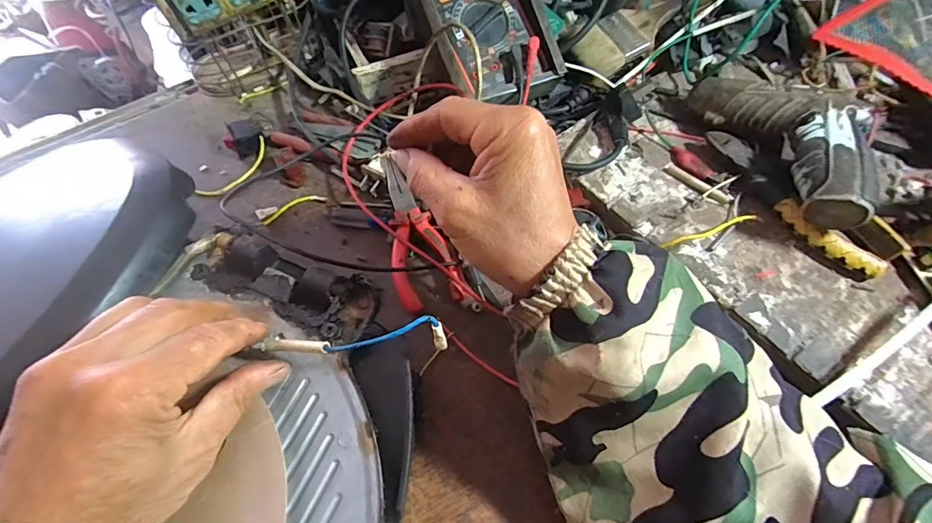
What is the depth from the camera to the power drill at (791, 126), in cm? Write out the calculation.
Edge pixels: (708, 77), (864, 223)
Physical size across the view ~ 17.3 cm
Apparent size = sqrt((864 - 708)**2 + (223 - 77)**2) = 214 px
Focal length ~ 440 px
Distance from the camera = focal length * physical size / apparent size = 440 * 17.3 / 214 = 35.6 cm
